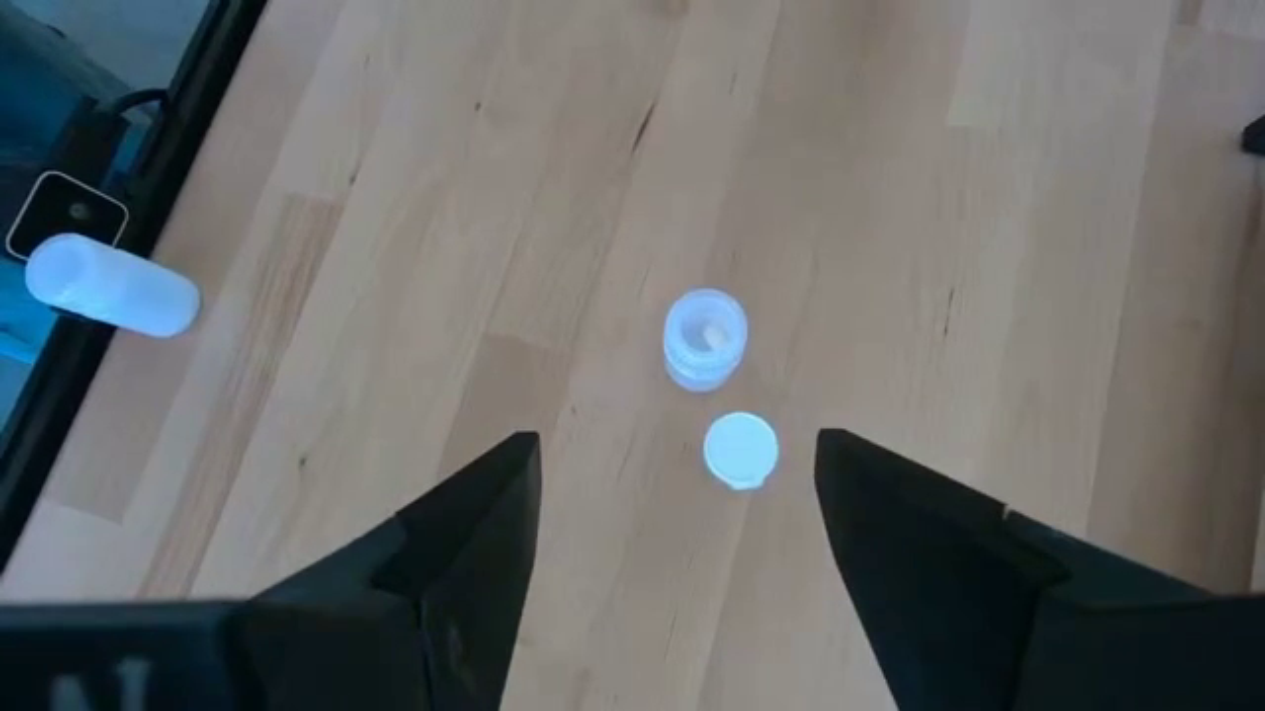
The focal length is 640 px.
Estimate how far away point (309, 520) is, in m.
0.299
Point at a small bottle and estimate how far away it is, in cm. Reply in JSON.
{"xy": [89, 277], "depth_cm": 27.2}
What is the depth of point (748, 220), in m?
0.312
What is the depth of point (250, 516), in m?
0.302
